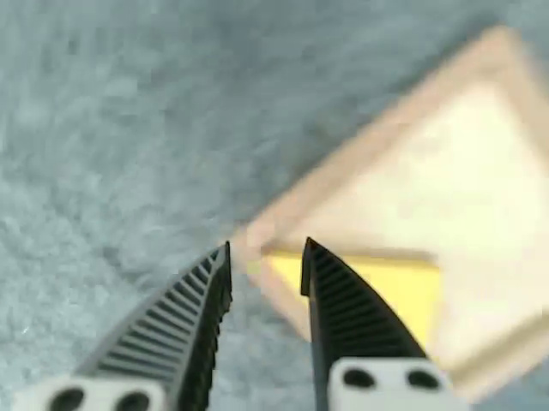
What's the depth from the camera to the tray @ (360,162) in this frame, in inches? I'd say 5.9 in.
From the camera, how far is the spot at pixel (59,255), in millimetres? It's roughly 166 mm from the lens.
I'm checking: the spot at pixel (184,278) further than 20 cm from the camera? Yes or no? no
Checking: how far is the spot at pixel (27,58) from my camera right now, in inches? Approximately 5.9 in.
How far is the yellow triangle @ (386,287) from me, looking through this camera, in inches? Around 6.2 in.
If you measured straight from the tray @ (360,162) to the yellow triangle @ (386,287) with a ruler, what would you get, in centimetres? About 5.2 cm apart.
